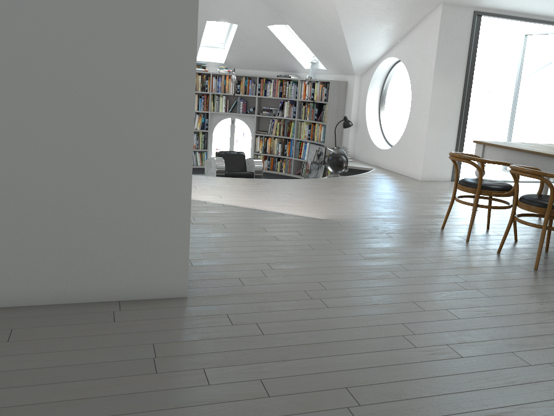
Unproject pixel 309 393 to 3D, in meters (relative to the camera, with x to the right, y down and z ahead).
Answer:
(0.13, 0.74, 2.18)

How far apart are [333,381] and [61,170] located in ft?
5.38

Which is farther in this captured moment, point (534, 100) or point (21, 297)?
point (534, 100)

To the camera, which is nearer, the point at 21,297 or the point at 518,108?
the point at 21,297

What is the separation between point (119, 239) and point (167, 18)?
1.15m

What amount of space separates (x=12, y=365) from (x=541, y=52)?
4019 centimetres

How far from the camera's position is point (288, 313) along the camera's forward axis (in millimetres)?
2931

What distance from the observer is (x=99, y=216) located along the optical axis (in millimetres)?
2823

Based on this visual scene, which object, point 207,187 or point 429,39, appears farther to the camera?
point 429,39

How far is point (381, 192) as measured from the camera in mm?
6677

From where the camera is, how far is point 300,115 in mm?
10680

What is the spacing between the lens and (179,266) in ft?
9.88

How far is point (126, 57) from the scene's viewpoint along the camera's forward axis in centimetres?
269

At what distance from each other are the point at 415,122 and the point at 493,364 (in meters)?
5.92

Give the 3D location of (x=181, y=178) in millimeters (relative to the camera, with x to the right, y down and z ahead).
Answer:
(-506, -159, 2903)

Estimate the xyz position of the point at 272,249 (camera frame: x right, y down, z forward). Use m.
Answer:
(-0.04, 0.30, 4.07)

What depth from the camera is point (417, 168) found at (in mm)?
7945

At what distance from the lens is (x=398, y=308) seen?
3.10 m

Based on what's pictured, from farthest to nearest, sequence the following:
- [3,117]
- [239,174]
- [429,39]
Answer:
1. [239,174]
2. [429,39]
3. [3,117]

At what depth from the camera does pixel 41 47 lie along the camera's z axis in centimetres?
257

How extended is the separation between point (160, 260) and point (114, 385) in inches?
36.1

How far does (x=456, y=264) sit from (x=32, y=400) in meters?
2.98

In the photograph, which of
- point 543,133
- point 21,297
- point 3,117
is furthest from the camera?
point 543,133
